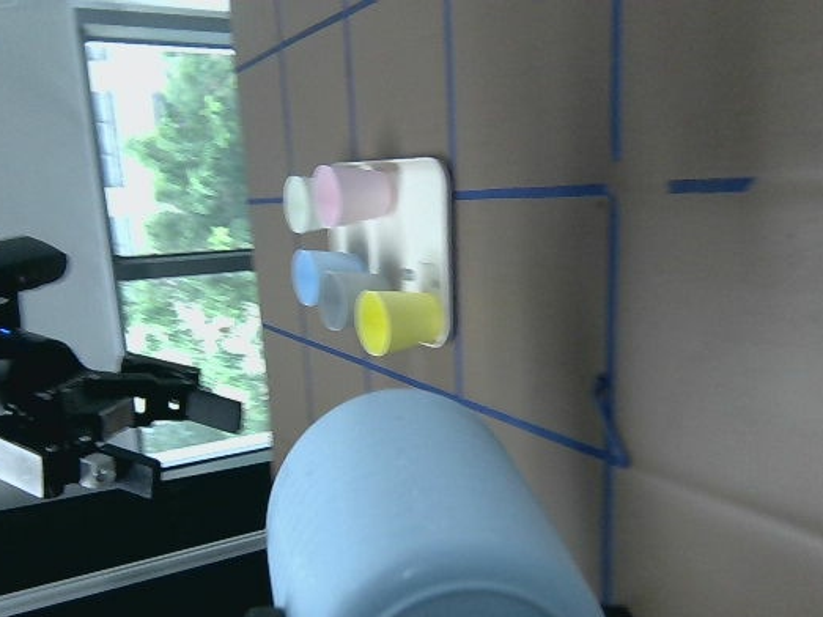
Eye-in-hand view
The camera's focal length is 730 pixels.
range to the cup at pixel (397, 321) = 32.7 in
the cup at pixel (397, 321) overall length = 4.3 in
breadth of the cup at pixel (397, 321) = 2.7 in
